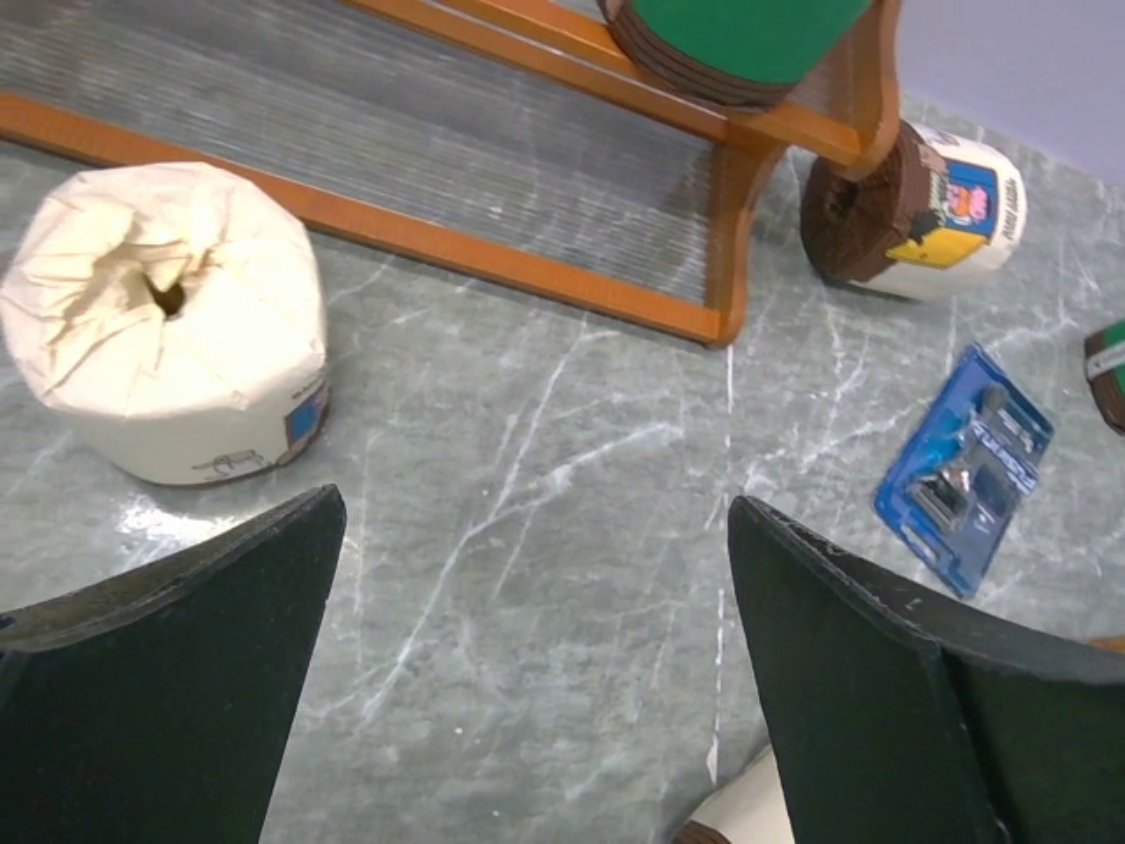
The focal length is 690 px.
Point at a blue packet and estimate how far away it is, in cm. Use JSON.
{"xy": [951, 493], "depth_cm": 49.2}
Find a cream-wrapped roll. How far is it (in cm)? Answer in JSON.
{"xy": [197, 387], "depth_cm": 25.4}
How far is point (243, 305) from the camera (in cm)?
26.4
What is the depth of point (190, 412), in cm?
25.4
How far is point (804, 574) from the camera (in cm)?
10.2
